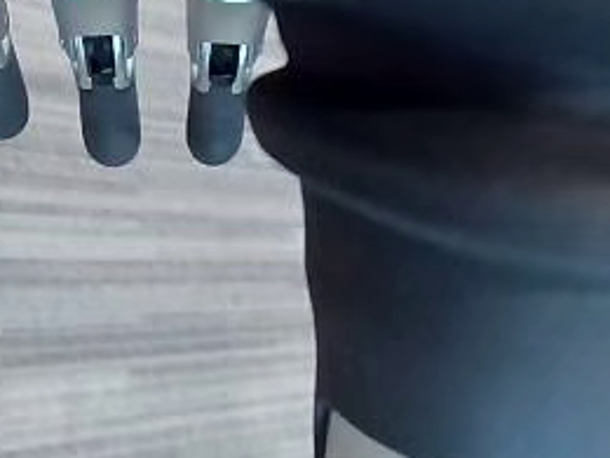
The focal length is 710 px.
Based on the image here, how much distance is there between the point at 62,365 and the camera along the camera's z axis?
574mm

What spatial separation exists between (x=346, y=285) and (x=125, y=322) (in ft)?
1.911

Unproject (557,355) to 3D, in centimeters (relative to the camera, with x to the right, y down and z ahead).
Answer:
(2.1, 1.1, 6.1)

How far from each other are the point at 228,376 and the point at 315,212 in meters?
0.632

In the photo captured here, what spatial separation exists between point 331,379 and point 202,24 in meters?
0.096

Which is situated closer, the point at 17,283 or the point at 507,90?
the point at 507,90

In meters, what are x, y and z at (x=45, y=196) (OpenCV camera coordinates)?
(-0.225, -0.028, 0.599)

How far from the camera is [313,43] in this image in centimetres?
6.2

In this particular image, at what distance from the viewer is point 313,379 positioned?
2.458 ft

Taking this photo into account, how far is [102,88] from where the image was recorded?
175mm

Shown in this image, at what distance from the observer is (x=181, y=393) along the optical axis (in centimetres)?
64.2

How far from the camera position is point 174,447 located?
0.624m

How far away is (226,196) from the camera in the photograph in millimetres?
731

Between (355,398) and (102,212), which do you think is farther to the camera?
(102,212)

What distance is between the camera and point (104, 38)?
161 millimetres

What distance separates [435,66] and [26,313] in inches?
22.34

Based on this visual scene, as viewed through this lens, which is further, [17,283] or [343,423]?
[17,283]

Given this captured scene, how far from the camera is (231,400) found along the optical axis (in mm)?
677

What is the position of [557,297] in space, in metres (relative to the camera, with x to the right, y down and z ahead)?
(0.020, 0.006, 0.059)

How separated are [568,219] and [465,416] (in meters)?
0.020
